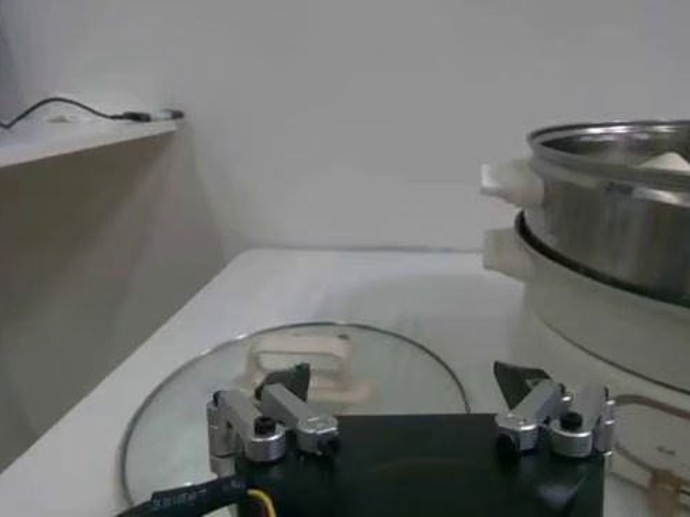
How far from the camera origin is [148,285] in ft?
2.836

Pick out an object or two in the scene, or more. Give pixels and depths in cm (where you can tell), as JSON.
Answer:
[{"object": "bun", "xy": [669, 162]}, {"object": "steamer", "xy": [685, 239], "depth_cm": 23.1}]

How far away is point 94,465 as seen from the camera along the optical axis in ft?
1.192

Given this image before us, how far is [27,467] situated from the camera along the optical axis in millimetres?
367

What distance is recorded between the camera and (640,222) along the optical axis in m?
0.247

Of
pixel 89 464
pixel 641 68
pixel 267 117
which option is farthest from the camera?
pixel 267 117

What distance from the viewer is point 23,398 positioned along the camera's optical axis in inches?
40.64

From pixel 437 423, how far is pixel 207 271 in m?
0.721

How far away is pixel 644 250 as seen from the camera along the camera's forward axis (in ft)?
0.817

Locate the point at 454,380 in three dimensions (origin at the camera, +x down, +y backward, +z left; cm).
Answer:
(11.4, -42.5, -10.3)

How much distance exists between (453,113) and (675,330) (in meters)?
0.477

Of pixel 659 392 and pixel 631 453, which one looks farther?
pixel 631 453

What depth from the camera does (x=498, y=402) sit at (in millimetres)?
398

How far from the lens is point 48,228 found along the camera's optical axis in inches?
33.77

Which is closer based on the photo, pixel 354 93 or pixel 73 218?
pixel 354 93

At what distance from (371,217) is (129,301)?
486mm

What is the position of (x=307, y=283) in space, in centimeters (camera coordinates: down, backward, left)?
(3.4, -64.8, 5.1)

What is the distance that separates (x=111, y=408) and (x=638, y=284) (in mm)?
432
